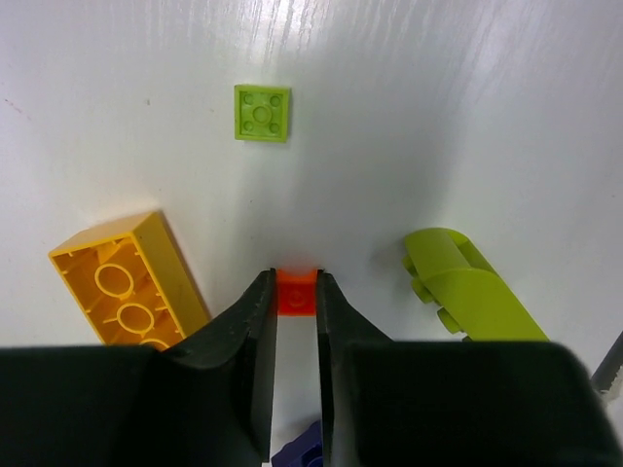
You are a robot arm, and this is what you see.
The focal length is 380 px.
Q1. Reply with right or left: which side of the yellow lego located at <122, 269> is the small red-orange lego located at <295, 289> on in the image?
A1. right

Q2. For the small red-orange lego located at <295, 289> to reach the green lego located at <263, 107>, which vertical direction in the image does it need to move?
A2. up

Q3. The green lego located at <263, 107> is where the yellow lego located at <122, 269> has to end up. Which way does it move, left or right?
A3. right

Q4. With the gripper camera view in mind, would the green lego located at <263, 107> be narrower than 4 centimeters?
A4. yes

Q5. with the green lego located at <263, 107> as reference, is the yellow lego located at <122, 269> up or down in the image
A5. down

